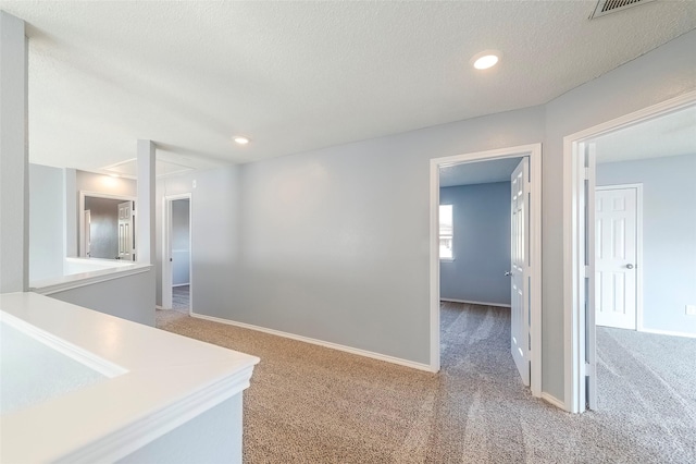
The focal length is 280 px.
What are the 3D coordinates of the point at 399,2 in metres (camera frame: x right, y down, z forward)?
(0.24, -1.05, 1.31)

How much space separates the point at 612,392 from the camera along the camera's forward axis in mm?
2328

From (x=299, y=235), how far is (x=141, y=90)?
2.07 metres

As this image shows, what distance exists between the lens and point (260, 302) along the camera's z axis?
3910mm

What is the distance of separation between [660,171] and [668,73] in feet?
10.3

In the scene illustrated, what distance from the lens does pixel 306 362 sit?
2.91m

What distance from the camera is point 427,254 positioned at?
277 centimetres

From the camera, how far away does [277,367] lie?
9.09 feet

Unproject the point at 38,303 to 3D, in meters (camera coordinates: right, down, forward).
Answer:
(-1.44, 0.33, 1.32)

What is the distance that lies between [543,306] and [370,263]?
1582mm

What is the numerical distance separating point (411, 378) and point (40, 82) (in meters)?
3.65

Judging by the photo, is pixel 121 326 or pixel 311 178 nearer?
pixel 121 326

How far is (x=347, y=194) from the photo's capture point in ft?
10.7

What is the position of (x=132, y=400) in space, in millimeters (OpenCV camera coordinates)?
(-440, 343, 580)

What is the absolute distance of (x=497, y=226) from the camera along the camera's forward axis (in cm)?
531

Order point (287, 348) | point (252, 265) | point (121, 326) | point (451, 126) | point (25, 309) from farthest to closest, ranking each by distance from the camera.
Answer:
1. point (252, 265)
2. point (287, 348)
3. point (451, 126)
4. point (25, 309)
5. point (121, 326)

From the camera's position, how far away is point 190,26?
145cm

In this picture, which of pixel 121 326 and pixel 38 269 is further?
pixel 38 269

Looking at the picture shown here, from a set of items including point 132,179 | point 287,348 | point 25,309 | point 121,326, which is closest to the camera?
point 121,326

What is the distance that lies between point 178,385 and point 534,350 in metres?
2.63

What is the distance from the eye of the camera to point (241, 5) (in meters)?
1.33

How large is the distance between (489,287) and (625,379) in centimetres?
281

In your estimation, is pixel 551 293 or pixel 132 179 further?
pixel 132 179
